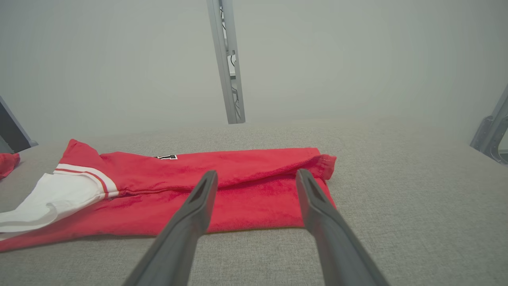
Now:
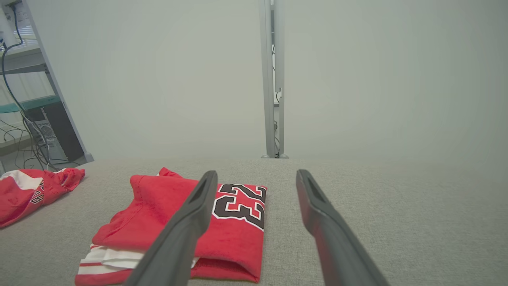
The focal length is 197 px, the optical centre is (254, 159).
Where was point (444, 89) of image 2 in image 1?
[392, 45]
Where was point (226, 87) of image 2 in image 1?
[176, 54]
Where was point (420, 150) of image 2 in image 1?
[372, 108]
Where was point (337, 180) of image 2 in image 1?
[285, 136]
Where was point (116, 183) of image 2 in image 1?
[54, 163]
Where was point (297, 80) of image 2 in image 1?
[250, 42]
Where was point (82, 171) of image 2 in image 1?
[16, 155]
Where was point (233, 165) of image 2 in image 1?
[184, 133]
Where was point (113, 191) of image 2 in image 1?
[51, 171]
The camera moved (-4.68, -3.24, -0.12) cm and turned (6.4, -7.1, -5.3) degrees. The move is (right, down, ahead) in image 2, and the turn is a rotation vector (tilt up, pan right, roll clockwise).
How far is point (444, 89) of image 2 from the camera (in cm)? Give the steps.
Match in image 1: (392, 45)
Lens distortion: too large to triangulate
Estimated depth ~ 57.6 cm
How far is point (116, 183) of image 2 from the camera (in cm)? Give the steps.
Match in image 1: (54, 163)
Lens distortion: too large to triangulate
Estimated depth ~ 40.5 cm
